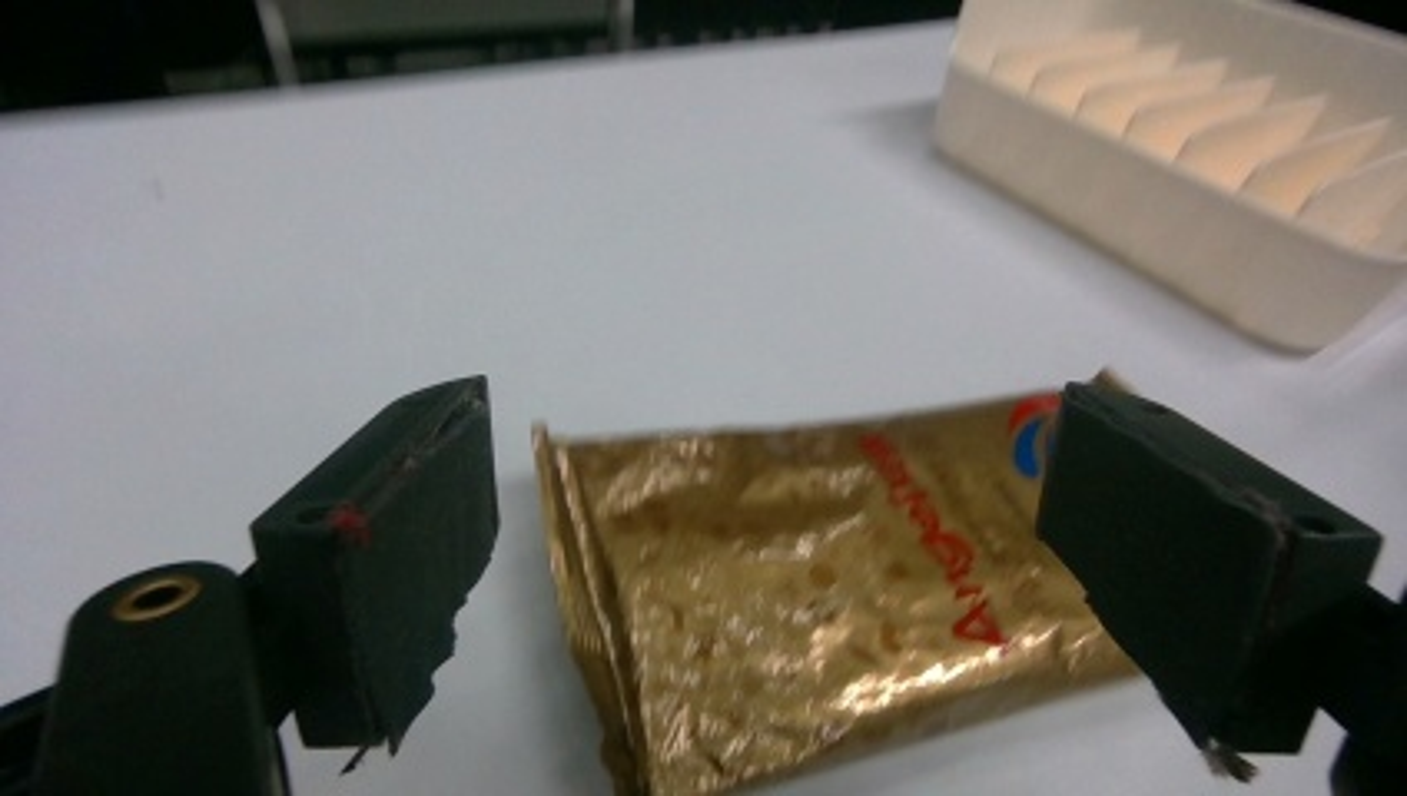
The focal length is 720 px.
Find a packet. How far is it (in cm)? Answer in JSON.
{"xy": [817, 598], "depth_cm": 15.7}
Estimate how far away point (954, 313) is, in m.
0.29
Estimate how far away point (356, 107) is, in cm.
36.6
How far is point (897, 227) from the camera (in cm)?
33.6
